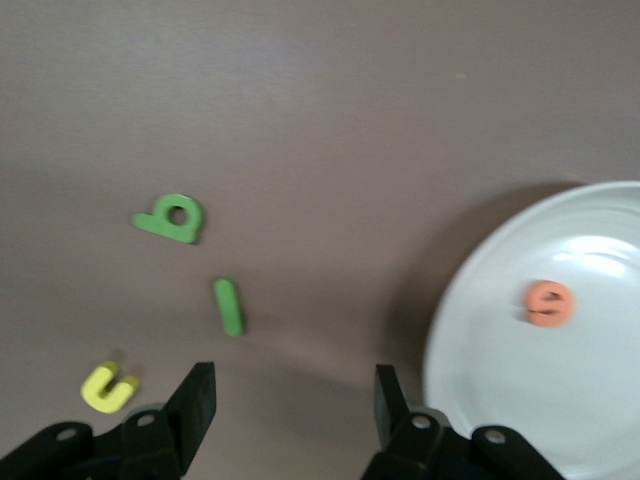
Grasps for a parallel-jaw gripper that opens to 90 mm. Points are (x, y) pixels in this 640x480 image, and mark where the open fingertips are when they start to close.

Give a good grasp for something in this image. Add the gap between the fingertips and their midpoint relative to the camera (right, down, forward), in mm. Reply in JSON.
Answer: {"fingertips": [[78, 362], [144, 410]], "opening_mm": 46, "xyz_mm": [-120, 83, 219]}

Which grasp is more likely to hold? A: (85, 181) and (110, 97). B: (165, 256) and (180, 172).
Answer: B

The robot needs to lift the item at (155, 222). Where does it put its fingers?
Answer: [[161, 254], [183, 172]]

